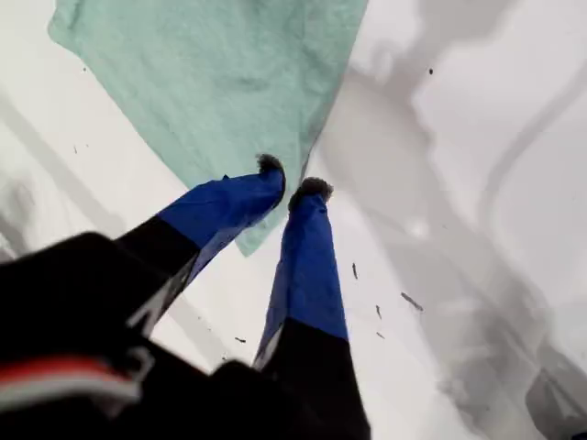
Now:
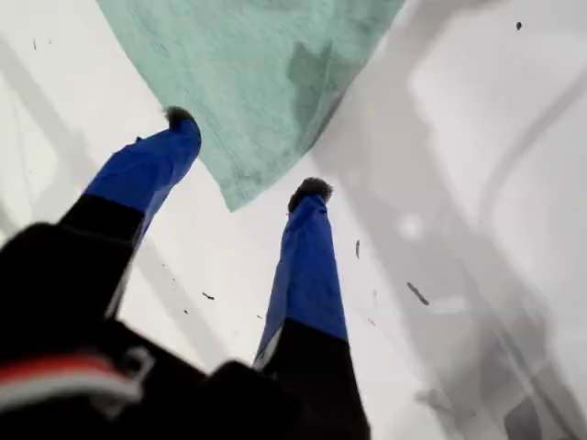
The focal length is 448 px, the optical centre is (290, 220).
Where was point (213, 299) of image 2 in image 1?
[244, 341]
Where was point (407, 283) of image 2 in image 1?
[402, 293]
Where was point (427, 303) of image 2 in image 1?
[422, 309]
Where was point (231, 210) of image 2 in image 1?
[245, 256]
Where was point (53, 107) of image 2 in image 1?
[97, 198]
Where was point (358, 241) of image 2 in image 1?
[354, 264]
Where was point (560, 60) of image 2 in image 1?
[475, 89]
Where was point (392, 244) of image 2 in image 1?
[382, 261]
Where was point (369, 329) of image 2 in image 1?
[379, 344]
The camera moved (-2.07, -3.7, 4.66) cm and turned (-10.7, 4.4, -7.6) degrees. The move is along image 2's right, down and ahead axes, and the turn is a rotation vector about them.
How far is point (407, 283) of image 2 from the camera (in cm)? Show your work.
In image 1: (402, 293)
Lens distortion: small
With the camera's turn undone = (402, 293) rotated by (10.7, -4.4, 7.6) degrees = (360, 220)
Shift in y = 220 - 283 = -63 px
Pixels from centre = 220 - 220 = 0 px
Depth = (focal length * move down - pixels from centre * move ahead) / shift = (448 * (-3.7) - 0 * 4.66) / (-63) = (-1657.6 - 0) / (-63) = -1657.6 / (-63) = 26.3 cm
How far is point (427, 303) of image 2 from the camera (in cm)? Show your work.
In image 1: (422, 309)
Lens distortion: small
With the camera's turn undone = (422, 309) rotated by (10.7, -4.4, 7.6) degrees = (376, 237)
Shift in y = 237 - 303 = -66 px
Pixels from centre = 237 - 220 = 17 px
Depth = (focal length * move down - pixels from centre * move ahead) / shift = (448 * (-3.7) - 17 * 4.66) / (-66) = (-1657.6 - 79.22) / (-66) = -1736.82 / (-66) = 26.3 cm
